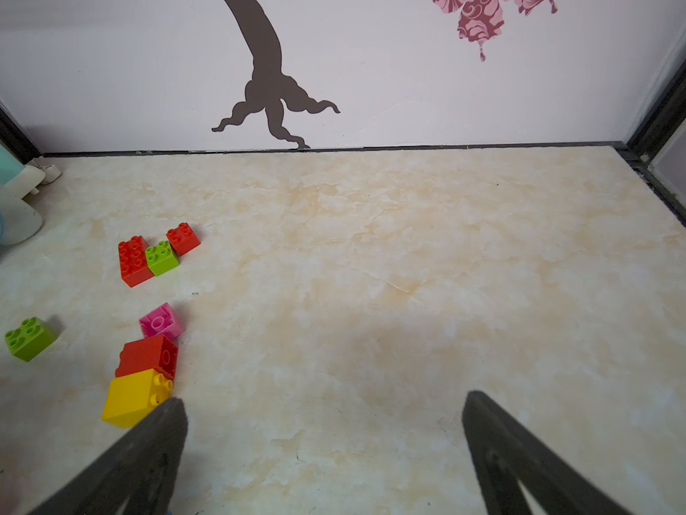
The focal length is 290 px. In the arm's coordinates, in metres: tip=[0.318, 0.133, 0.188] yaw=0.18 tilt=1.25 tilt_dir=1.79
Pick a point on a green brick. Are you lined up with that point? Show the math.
Green brick: at (31, 338)
Going straight down, the gripper lands at: (355, 495)
Offset right in the picture ≈ -0.345 m
Offset up in the picture ≈ 0.123 m
Picture right, in the arm's axes = (cos(yaw), sin(yaw)) = (cos(0.18), sin(0.18)) = (0.984, 0.179)
Picture up, in the arm's axes = (-sin(yaw), cos(yaw)) = (-0.179, 0.984)
Move = offset right * picture right + offset up * picture up = -0.345 * (0.984, 0.179) + 0.123 * (-0.179, 0.984) = (-0.361, 0.059) m
Target = tip + move = (0.318, 0.133) + (-0.361, 0.059) = (-0.043, 0.192) m
Length of the move = sqrt((-0.361)^2 + 0.059^2) = 0.366 m
Lined up (within 0.02 m)? 0.366 >= 0.02, so no
